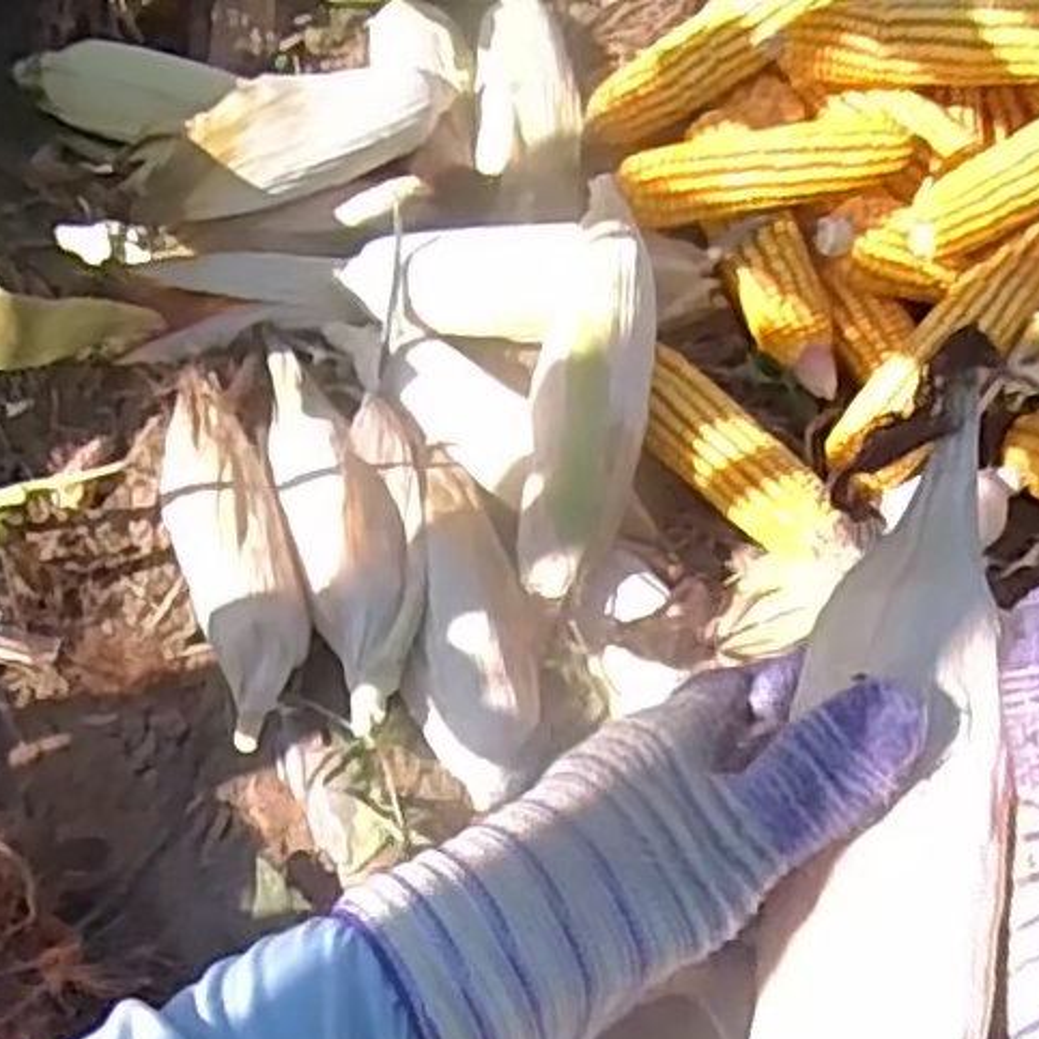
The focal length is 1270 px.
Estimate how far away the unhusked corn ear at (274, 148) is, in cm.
79.6
